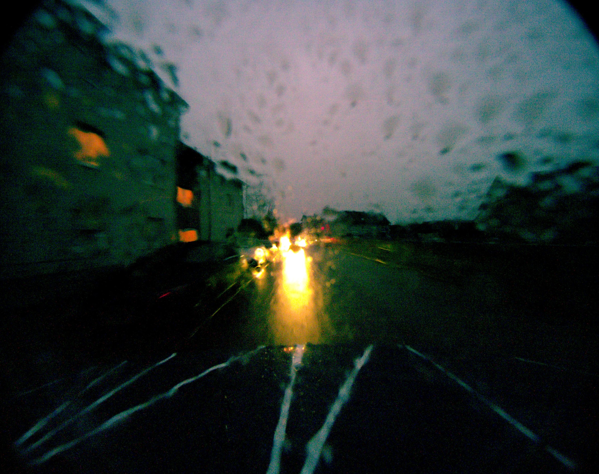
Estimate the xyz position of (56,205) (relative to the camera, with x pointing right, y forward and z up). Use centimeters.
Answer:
(-693, 597, 95)

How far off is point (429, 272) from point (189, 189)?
12978 millimetres

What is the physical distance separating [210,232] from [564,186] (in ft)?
145

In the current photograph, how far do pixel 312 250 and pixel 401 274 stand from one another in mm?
17165

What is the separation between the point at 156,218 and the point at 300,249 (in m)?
19.6

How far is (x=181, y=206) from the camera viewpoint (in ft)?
39.2

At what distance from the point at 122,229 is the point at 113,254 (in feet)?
3.15

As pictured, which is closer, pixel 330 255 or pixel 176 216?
pixel 176 216

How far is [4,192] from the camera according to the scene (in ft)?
16.5

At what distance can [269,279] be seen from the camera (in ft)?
28.8

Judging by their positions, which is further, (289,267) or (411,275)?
(289,267)

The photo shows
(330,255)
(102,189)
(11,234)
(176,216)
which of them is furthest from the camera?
(330,255)

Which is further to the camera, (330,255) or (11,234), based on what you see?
(330,255)

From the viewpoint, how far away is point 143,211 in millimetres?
8712

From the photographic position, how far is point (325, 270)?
10.7 m

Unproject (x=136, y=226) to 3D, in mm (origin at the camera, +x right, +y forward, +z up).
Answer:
(-6561, 8416, 534)

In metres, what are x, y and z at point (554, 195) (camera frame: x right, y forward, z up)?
(32.33, 26.76, 5.57)

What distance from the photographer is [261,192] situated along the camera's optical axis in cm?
1640

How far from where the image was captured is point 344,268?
11.0 metres

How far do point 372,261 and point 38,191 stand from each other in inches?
555

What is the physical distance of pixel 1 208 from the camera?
4.98 m

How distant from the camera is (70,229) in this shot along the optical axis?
6265 mm

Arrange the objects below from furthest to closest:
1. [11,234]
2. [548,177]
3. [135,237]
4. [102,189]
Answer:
[548,177] > [135,237] > [102,189] > [11,234]
